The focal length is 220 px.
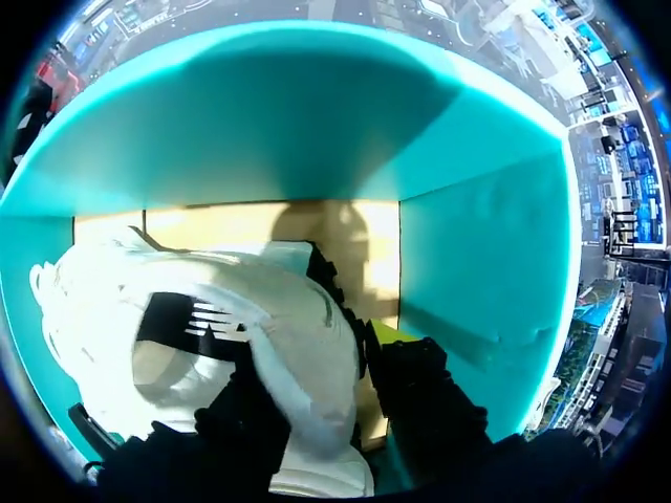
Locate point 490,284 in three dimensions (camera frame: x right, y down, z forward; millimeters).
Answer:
(64, 18, 79)

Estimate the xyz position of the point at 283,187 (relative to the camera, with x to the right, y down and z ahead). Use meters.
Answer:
(-0.031, -0.030, 0.117)

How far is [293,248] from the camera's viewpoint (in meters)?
0.137

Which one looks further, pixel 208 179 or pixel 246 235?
pixel 246 235

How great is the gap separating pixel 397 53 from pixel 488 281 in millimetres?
91

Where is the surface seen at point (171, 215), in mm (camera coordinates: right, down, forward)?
(-132, -21, 136)

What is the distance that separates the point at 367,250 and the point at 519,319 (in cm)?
11.6

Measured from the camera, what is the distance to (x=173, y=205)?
13.2 cm

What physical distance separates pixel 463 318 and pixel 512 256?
44 mm

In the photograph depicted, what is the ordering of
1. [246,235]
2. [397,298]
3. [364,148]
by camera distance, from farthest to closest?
[397,298] → [246,235] → [364,148]

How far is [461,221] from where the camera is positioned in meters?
0.098

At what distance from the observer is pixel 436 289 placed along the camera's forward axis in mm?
121

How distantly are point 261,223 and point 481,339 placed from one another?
0.150m

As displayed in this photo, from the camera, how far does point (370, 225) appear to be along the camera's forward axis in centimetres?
16.2

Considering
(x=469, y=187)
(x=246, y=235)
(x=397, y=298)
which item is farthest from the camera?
(x=397, y=298)

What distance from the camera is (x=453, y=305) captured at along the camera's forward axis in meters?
0.105

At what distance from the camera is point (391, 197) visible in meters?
0.148

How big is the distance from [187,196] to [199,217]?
28 mm

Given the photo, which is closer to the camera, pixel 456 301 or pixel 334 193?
pixel 456 301

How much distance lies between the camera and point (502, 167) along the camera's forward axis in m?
0.068

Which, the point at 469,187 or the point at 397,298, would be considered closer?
the point at 469,187

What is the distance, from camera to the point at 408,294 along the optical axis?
0.156 metres

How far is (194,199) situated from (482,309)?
17.9 centimetres
